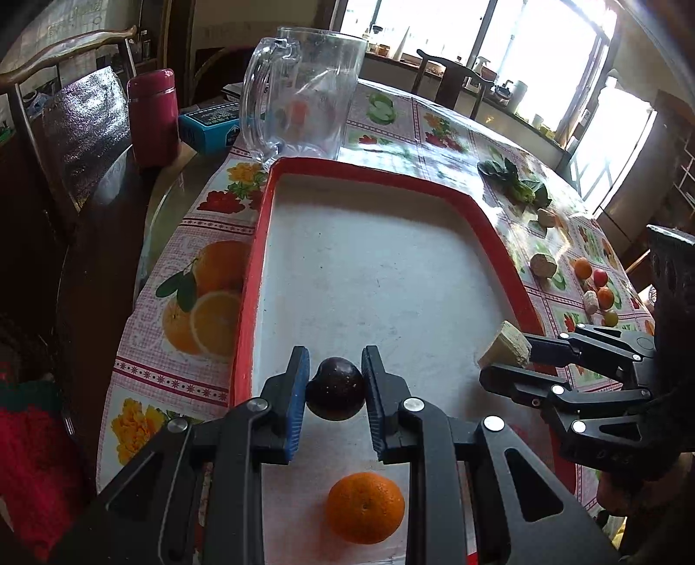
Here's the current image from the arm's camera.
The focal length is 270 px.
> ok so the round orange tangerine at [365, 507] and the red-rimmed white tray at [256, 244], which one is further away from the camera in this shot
I think the red-rimmed white tray.
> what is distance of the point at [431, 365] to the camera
The point at [431, 365] sits about 158 millimeters away.
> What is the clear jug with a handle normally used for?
It is used for holding and pouring drinks.
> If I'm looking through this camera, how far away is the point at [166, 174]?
It's 272 millimeters away.
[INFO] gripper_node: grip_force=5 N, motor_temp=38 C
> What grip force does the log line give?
5 N
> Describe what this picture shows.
A gripper holds a dark round object above a white tray with a red rim, with an orange fruit on the tray and a second gripper at the right holding a pale chunk.
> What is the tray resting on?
A table with a fruit and flower patterned cloth
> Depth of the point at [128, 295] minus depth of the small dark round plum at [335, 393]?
The point at [128, 295] is farther by 62 millimeters.
